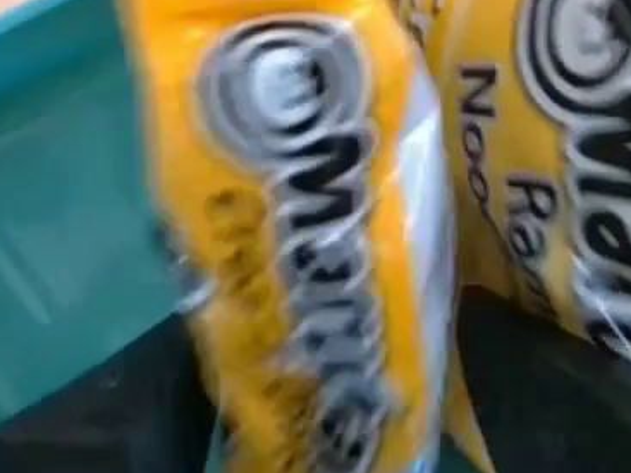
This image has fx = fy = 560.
I want to know how far the point at [415, 417] is from the camera. Use centimeters. No need to be exact. Answer: 8
I want to know how far the point at [463, 208] is from the camera. Use centimeters. No need to be exact. Answer: 9
I want to know how far the point at [422, 251] is from the camera. Use centimeters. No need to be exact. Answer: 7
I want to know how far the point at [12, 313] is from the camera. Use centimeters. No need to be exact. Answer: 16
I want to know how far the point at [104, 312] is from the camera. Use centimeters. No need to be exact. Answer: 17
